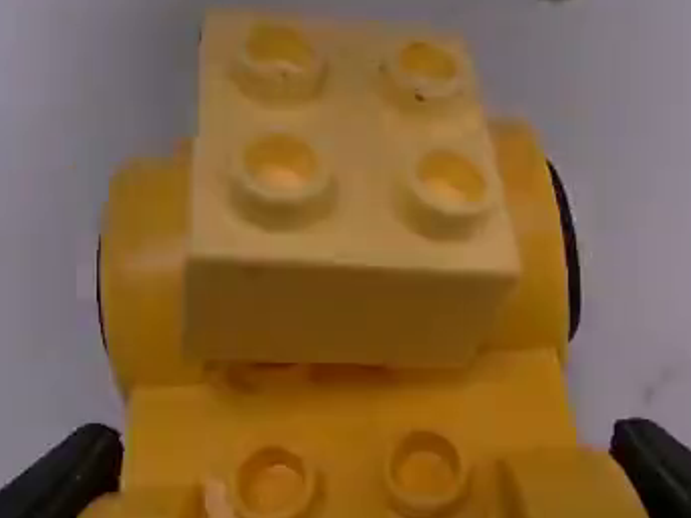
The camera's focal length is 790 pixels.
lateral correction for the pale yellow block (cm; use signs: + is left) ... 0.4
